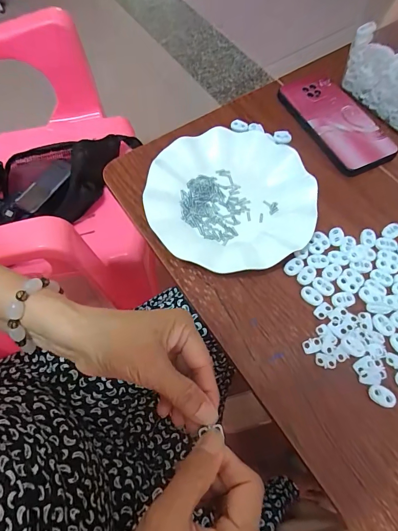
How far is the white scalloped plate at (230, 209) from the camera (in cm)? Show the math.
Edge pixels: (142, 197), (318, 197)
Actual span ~ 19.7 cm
Span in pixels = 318 - 142 = 176 px
Focal length ~ 340 px
Distance from the camera = focal length * actual span / span in pixels = 340 * 19.7 / 176 = 38.1 cm
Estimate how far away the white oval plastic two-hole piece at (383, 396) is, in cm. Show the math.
Edge pixels: (368, 388), (395, 405)
Actual span ~ 2.8 cm
Span in pixels = sqrt((395 - 368)**2 + (405 - 388)**2) = 32 px
Distance from the camera = focal length * actual span / span in pixels = 340 * 2.8 / 32 = 29.7 cm
